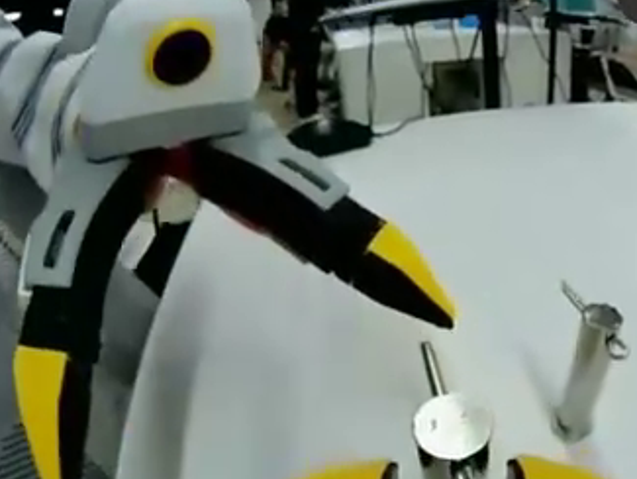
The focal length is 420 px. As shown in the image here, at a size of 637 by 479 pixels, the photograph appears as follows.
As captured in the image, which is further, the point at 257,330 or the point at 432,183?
the point at 432,183

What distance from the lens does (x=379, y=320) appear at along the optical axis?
0.719 ft

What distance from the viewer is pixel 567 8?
135.8 cm

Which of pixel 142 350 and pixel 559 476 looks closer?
pixel 559 476

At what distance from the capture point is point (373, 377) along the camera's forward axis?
0.186 metres

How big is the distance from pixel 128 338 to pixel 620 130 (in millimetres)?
546

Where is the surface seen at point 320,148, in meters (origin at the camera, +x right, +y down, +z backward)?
(-0.001, -0.102, -0.462)

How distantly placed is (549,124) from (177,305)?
45.0 centimetres

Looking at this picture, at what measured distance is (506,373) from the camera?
165 millimetres

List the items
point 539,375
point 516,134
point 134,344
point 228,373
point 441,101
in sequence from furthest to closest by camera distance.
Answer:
point 441,101
point 516,134
point 134,344
point 228,373
point 539,375

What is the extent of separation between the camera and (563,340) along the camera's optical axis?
0.560ft

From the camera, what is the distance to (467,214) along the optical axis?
0.958 ft

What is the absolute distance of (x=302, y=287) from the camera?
0.261 metres

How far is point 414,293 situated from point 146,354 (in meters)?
0.180

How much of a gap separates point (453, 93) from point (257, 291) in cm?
202.5

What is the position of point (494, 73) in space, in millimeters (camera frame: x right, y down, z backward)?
(345, -357, -766)

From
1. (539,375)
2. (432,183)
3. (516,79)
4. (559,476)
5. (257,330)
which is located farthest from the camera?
(516,79)

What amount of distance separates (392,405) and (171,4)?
181 millimetres

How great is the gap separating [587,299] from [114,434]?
0.280 metres

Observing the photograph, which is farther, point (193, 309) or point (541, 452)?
point (193, 309)

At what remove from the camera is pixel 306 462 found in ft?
0.512

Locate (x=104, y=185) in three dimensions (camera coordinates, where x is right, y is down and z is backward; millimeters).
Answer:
(-85, -22, -147)

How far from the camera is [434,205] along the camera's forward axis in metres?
0.316
